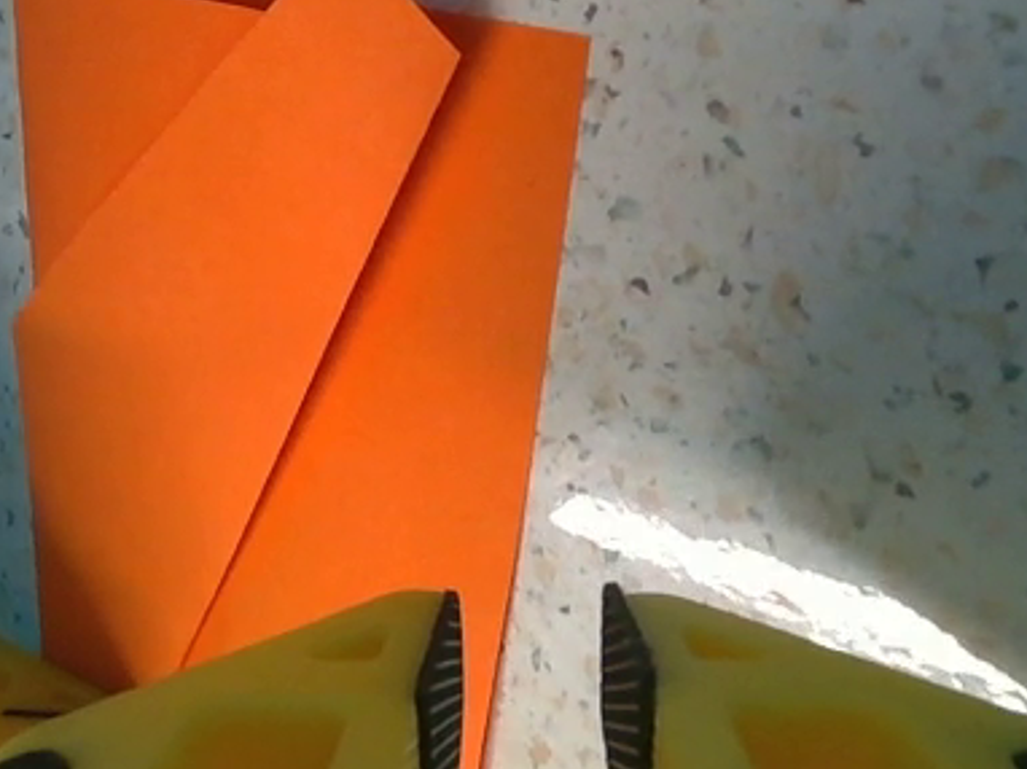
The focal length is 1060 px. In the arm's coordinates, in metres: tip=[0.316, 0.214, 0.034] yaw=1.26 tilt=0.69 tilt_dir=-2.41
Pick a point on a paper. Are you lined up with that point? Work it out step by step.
Paper: pixel (272, 350)
Spot straight below the gripper: (674, 543)
Gap right in the image ≈ -0.059 m
Gap up in the image ≈ 0.016 m
Image right, in the arm's axes = (cos(yaw), sin(yaw)) = (cos(1.26), sin(1.26)) = (0.306, 0.952)
Image up, in the arm's axes = (-sin(yaw), cos(yaw)) = (-0.952, 0.306)
Move = gap right · image right + gap up · image up = -0.059 · (0.306, 0.952) + 0.016 · (-0.952, 0.306) = (-0.033, -0.051) m
Goal = tip + move = (0.316, 0.214) + (-0.033, -0.051) = (0.283, 0.163) m
Length of the move = √((-0.033)² + (-0.051)²) = 0.061 m
Lined up (within 0.02 m)? 0.061 ≥ 0.02, so no
